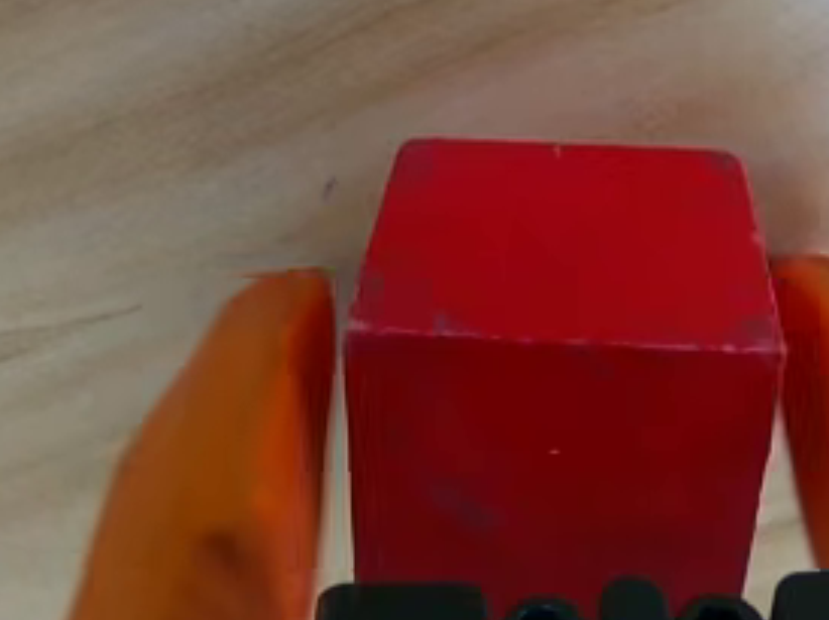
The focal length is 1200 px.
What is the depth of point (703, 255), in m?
0.122
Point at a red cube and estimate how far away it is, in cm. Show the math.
Position in the image: (561, 379)
Endpoints: (346, 378), (782, 378)
Apparent size = 782 − 346 = 436 px
True size ≈ 4.1 cm
Depth = focal length × true size / apparent size = 1200 × 4.1 / 436 = 11.3 cm
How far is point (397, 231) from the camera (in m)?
0.127
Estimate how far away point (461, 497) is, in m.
0.118
